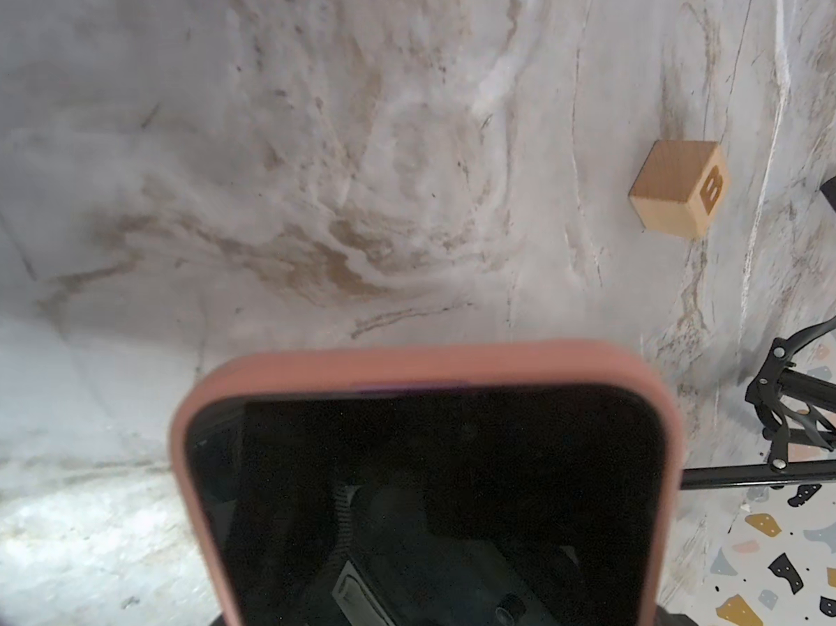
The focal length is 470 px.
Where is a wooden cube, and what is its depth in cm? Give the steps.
Location: (680, 185)
Edges: (642, 165), (720, 204)
Size in the image = √((720 - 642)² + (204 - 165)²) = 87 px
Real size ≈ 4.0 cm
Depth = focal length · real size / size in the image = 470 · 4.0 / 87 = 21.6 cm
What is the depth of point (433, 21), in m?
0.137
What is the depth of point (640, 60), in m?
0.200
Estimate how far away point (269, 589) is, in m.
0.079
